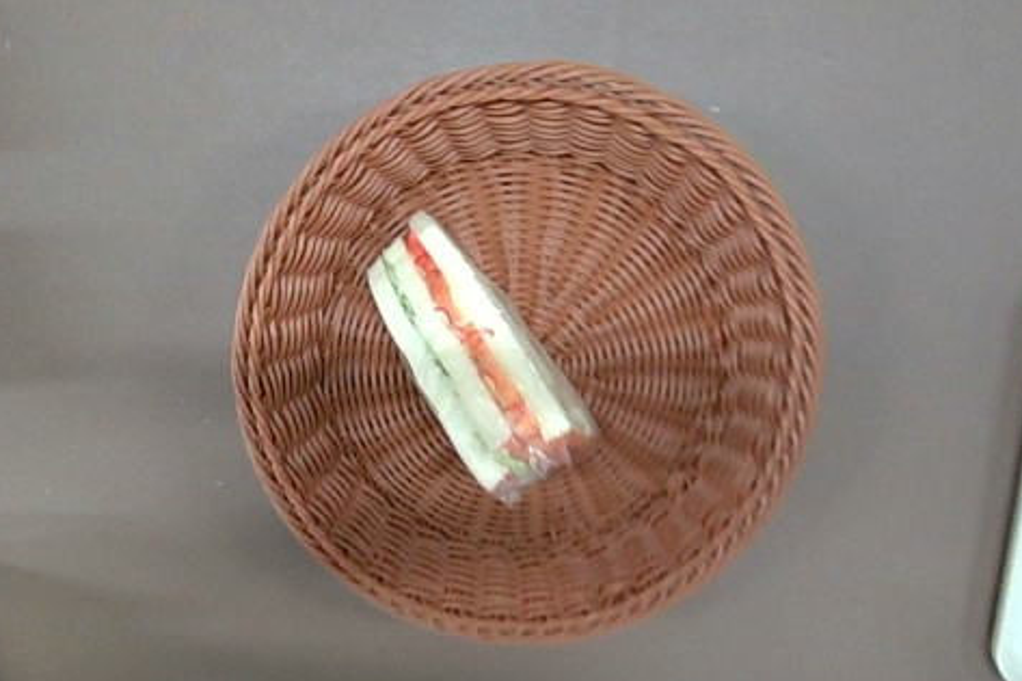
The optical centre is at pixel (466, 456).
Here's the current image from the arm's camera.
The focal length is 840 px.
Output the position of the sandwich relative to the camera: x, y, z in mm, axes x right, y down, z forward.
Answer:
[5, -43, 372]
